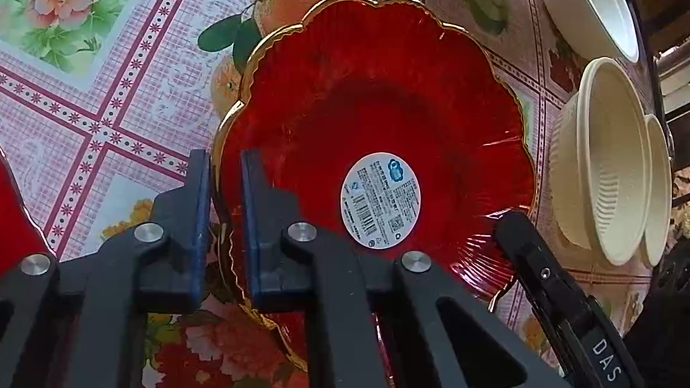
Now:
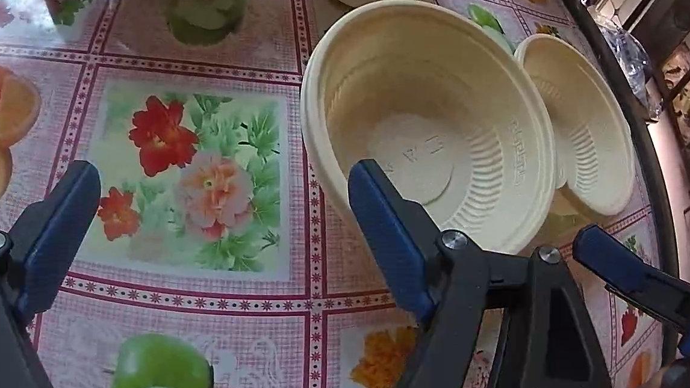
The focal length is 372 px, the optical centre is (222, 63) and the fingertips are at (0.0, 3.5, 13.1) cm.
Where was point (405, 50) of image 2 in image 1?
[598, 95]
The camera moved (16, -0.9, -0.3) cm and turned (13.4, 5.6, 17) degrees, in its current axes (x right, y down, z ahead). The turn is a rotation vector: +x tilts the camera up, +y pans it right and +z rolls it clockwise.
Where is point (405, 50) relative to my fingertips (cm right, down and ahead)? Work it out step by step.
In image 1: (598, 95)
Lens distortion: too large to triangulate
Depth: about 19.5 cm
Right of the camera: about 10.5 cm
Down from the camera: about -0.7 cm
Offset = (right, down, depth) - fingertips = (10.5, -0.7, 19.5) - (0.0, 3.5, 13.1) = (10.5, -4.2, 6.4) cm
Between the fingers? no
